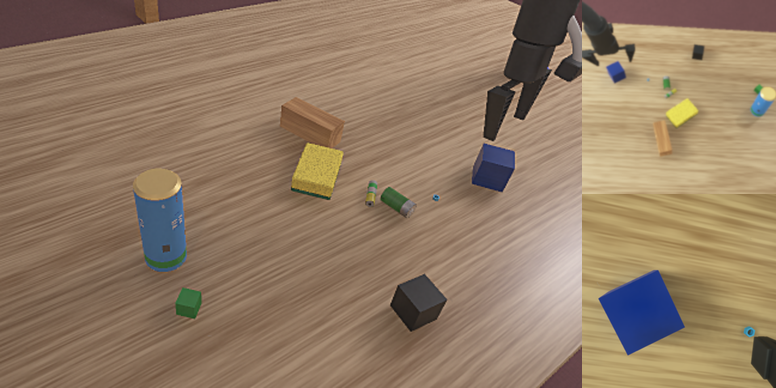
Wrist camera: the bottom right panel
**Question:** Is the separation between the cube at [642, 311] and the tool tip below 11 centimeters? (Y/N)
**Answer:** Y

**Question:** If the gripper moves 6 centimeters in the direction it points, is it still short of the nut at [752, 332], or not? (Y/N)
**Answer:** Y

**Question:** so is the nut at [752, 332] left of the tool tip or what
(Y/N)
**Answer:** N

